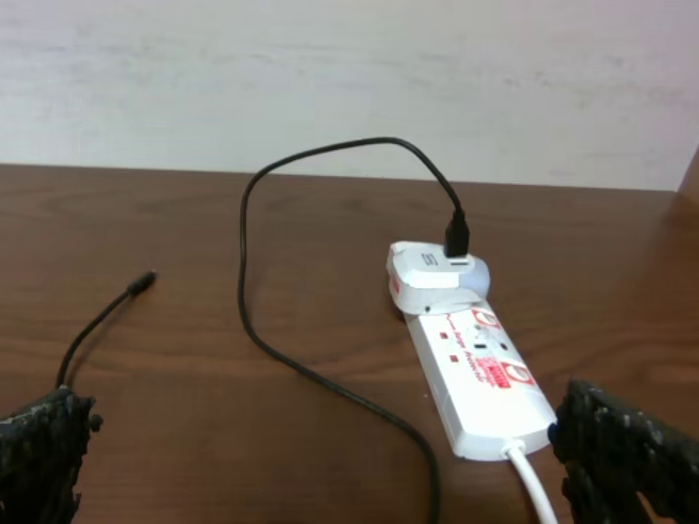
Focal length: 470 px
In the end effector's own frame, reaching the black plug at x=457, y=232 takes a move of 4.1 inches right, 2.0 inches down and 9.7 inches forward.
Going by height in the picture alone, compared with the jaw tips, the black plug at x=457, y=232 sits higher.
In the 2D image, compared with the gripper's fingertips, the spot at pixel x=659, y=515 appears lower.
